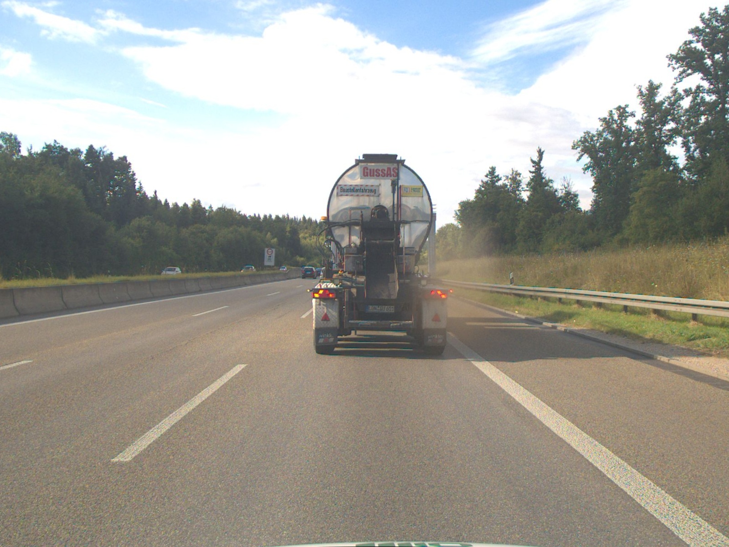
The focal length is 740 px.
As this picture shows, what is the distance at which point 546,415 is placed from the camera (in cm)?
790

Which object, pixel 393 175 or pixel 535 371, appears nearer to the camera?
pixel 535 371

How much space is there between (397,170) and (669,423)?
7410 millimetres

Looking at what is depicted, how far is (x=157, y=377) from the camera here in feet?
34.3

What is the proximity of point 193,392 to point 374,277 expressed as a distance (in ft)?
15.8

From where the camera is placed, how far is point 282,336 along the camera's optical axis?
16818 millimetres

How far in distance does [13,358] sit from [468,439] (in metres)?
8.69

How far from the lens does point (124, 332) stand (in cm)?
1745

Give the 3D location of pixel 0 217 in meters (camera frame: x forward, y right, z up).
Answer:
(63.49, -31.22, 4.58)

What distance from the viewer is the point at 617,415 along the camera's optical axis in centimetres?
787

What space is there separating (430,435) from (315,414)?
1463 mm

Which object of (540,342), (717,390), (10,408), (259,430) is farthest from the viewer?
(540,342)

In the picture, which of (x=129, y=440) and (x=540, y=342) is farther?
(x=540, y=342)

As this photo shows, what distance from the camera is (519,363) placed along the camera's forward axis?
12.0m

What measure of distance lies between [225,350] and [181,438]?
7.12 m

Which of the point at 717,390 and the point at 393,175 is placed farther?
the point at 393,175

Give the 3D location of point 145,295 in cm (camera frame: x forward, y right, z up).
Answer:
(3454, -1023, -98)

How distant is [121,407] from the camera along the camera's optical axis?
8.31 meters

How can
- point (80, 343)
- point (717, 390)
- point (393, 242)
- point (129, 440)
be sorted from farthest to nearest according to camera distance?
1. point (80, 343)
2. point (393, 242)
3. point (717, 390)
4. point (129, 440)

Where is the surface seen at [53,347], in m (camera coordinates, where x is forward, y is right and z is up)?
(13.95, -5.85, -1.33)

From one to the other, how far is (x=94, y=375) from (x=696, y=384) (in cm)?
841

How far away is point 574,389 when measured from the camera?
9600 mm

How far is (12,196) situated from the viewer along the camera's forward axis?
212 feet
